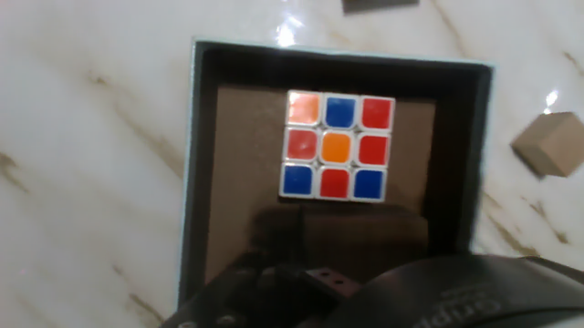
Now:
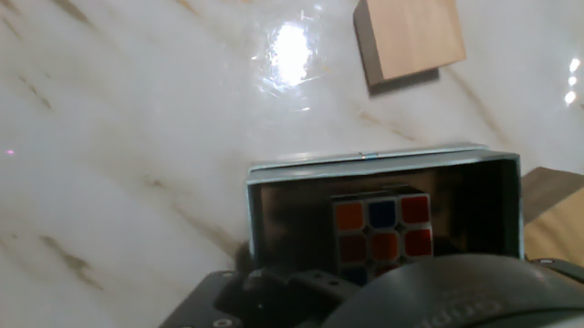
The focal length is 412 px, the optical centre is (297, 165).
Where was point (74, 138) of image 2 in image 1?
[16, 18]
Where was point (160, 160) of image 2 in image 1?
[107, 54]
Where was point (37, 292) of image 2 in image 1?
out of view
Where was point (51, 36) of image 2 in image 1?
out of view
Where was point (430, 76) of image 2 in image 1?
[409, 1]
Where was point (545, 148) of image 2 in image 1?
[521, 89]
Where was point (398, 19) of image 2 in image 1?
out of view
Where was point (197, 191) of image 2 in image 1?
[145, 94]
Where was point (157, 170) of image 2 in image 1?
[102, 65]
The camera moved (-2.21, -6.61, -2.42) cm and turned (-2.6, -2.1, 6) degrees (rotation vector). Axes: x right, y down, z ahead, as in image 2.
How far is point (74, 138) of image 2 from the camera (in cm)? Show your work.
Match in image 1: (16, 18)
Lens distortion: small
With the camera's turn undone = (16, 18) rotated by (2.6, 2.1, -6) degrees = (19, 30)
Parallax in y = 30 - 138 = -108 px
Pixels from centre = 30 - 165 = -135 px
Depth = (focal length × move down - pixels from centre × move ahead) / parallax = (412 × (-6.61) - (-135) × (-2.42)) / (-108) = (-2723.32 - 326.7) / (-108) = -3050.02 / (-108) = 28.2 cm
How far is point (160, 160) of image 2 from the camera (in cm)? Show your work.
Match in image 1: (107, 54)
Lens distortion: small
With the camera's turn undone = (107, 54) rotated by (2.6, 2.1, -6) degrees = (111, 55)
Parallax in y = 55 - 160 = -105 px
Pixels from centre = 55 - 165 = -110 px
Depth = (focal length × move down - pixels from centre × move ahead) / parallax = (412 × (-6.61) - (-110) × (-2.42)) / (-105) = (-2723.32 - 266.2) / (-105) = -2989.52 / (-105) = 28.5 cm
